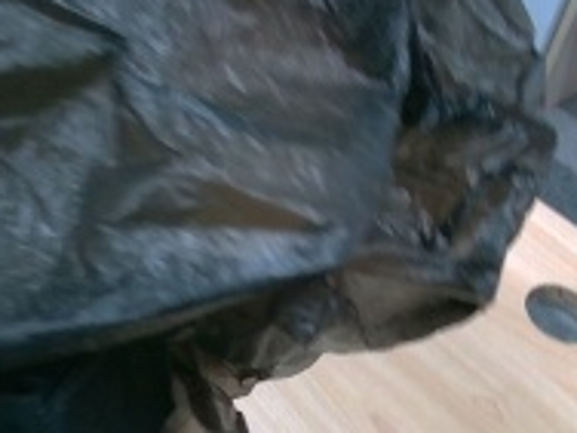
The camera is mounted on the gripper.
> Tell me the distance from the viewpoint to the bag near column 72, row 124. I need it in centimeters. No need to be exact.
Around 8 centimeters.
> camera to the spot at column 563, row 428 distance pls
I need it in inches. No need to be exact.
The depth is 14 inches.
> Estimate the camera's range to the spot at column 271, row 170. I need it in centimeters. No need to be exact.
It's roughly 8 centimeters from the lens.
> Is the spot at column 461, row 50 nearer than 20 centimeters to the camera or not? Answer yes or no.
Yes.
